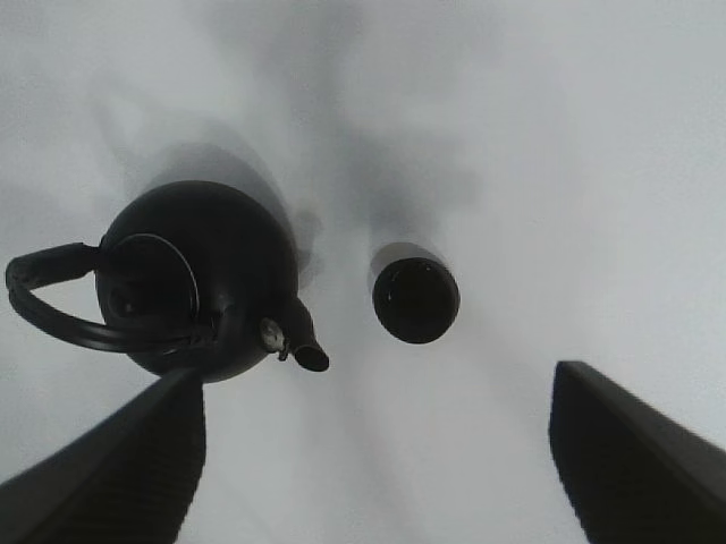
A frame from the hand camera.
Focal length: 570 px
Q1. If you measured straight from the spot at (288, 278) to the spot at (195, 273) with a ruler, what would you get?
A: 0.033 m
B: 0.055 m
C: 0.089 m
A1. B

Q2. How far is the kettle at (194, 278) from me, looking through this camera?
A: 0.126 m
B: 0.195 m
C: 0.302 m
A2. C

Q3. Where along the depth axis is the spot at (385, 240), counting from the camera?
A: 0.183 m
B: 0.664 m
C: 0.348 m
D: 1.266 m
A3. C

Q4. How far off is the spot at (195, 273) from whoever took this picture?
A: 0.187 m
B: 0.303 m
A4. B

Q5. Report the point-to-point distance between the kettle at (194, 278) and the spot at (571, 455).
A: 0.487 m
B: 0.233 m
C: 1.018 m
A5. B

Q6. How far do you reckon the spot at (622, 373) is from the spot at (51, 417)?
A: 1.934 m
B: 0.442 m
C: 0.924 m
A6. B

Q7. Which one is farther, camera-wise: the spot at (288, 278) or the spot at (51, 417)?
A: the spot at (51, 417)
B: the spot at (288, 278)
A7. A

